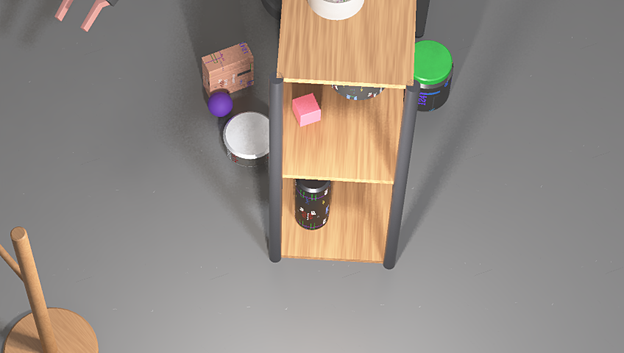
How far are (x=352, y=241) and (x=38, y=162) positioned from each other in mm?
509

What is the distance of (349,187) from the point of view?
2878mm

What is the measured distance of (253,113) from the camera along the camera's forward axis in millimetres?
2906

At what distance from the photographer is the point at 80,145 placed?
9.555 feet

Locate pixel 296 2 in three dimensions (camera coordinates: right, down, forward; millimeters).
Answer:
(-20, -227, 2407)

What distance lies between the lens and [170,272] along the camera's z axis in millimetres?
2814

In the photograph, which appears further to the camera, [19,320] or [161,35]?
[161,35]

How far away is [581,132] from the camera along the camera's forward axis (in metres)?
2.942

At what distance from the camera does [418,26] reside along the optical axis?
301.9cm

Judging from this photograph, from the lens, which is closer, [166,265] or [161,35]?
[166,265]

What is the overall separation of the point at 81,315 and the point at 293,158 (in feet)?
1.430

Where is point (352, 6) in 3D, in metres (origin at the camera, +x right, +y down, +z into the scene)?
(0.052, -0.219, 2.377)

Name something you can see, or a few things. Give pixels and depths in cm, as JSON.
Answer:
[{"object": "box", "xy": [228, 70], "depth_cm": 289.7}]

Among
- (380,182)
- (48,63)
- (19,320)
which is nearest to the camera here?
(380,182)

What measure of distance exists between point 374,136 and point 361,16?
0.880ft

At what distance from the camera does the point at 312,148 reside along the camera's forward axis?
8.554ft

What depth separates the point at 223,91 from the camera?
116.04 inches

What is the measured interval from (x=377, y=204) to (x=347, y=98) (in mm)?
273
